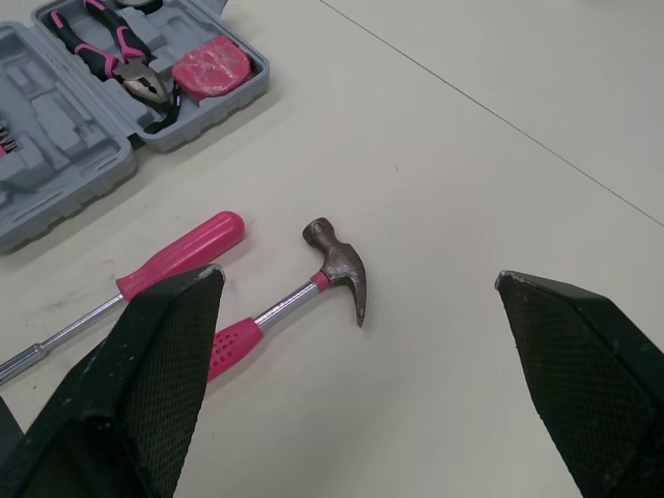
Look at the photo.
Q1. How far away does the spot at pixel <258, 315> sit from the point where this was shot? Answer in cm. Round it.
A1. around 25 centimetres

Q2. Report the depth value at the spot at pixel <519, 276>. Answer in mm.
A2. around 94 millimetres

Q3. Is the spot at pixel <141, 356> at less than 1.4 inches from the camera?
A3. no

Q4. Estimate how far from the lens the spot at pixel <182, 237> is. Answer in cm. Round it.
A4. around 28 centimetres

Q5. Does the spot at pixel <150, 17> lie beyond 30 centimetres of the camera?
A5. yes

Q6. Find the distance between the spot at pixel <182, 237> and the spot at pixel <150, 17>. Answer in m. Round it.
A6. around 0.23 metres

